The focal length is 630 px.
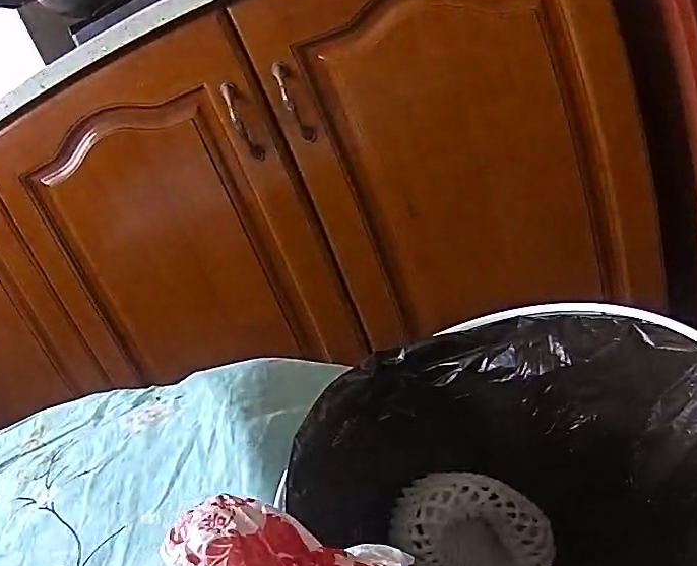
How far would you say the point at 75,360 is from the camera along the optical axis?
1.018 meters

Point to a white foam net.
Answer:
(478, 536)

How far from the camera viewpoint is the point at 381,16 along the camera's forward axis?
72.0cm

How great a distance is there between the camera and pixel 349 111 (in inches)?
30.77

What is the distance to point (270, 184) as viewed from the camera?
835 millimetres

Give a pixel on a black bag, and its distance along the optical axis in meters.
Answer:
[615, 409], 0.269 meters

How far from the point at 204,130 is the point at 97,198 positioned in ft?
0.662

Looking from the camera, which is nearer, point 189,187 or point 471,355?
point 471,355

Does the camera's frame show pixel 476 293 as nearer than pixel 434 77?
No

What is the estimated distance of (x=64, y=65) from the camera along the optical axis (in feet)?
2.506

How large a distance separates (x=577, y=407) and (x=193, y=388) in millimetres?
266

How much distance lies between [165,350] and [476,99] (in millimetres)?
613

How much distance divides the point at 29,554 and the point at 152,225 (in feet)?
2.047

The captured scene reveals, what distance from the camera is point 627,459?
0.269 m

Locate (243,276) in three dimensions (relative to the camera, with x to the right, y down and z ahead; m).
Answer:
(-0.152, -0.011, 0.907)

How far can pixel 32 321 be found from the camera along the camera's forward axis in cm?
98.9

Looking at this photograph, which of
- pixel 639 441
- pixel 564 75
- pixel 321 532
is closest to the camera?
pixel 321 532

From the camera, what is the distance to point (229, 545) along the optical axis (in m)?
0.114

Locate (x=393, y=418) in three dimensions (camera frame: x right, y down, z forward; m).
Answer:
(0.022, 0.065, 0.297)
